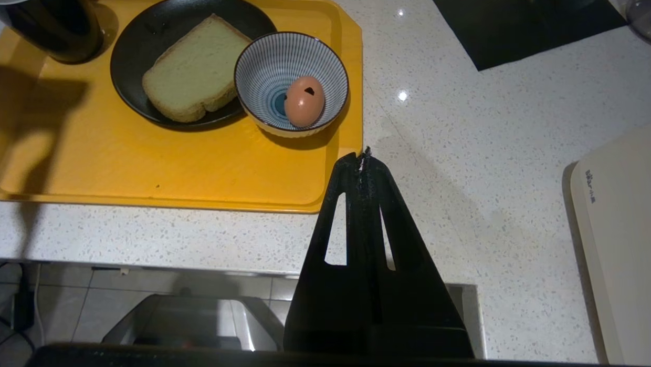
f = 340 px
Input: Given pixel 170,130 and the pale board at pixel 618,239, return the one closer to the camera.
Output: pale board at pixel 618,239
Input: Given pixel 266,120 and pixel 55,309, return the one closer to the camera.
Output: pixel 266,120
Input: Find the depth of pixel 13,135. Give it in centimeters. Just the number.
Output: 38.6
Input: How far are pixel 431,134 and pixel 189,217 from each other (centimeters)? Just the number.
Output: 29.4
